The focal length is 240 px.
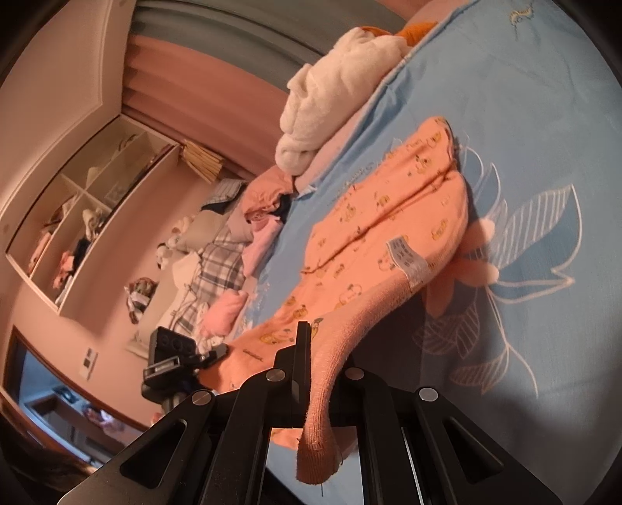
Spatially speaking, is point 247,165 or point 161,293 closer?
point 161,293

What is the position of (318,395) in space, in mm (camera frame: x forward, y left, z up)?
(73, -3, -43)

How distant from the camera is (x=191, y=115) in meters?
1.429

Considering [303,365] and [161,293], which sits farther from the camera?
[161,293]

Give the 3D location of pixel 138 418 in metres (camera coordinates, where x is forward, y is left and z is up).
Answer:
(1.068, 1.170, -1.031)

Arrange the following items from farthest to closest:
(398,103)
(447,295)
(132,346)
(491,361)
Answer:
1. (132,346)
2. (398,103)
3. (447,295)
4. (491,361)

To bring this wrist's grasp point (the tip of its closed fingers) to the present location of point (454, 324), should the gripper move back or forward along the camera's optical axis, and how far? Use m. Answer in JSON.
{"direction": "forward", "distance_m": 0.020}

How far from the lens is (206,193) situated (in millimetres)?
1862

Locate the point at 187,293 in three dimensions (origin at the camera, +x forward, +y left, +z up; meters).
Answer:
(1.183, 0.668, -0.142)

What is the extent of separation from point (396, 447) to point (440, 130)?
0.332 metres

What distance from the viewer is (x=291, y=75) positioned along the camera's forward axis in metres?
1.092

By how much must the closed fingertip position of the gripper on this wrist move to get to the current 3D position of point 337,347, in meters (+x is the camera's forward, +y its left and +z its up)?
(-0.039, -0.009, 0.005)

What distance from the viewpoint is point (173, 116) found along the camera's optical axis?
1446 mm

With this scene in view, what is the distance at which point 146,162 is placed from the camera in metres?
1.535

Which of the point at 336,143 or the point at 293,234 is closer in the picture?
the point at 336,143

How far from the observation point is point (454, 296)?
16.1 cm

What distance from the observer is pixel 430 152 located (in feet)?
0.855

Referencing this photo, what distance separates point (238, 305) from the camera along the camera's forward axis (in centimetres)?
92.0

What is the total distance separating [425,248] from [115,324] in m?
1.815

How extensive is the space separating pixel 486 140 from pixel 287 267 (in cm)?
54.1

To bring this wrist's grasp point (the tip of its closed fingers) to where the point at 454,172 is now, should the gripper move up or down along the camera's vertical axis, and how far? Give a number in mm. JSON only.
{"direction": "up", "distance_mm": 140}

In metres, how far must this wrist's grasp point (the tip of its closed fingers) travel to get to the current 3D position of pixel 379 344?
0.107

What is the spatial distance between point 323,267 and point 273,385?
0.350m

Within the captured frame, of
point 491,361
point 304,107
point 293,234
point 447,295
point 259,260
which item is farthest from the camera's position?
point 259,260

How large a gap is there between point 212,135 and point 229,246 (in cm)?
99.5

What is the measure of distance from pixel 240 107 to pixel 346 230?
4.938 feet

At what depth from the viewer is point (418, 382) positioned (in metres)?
0.149
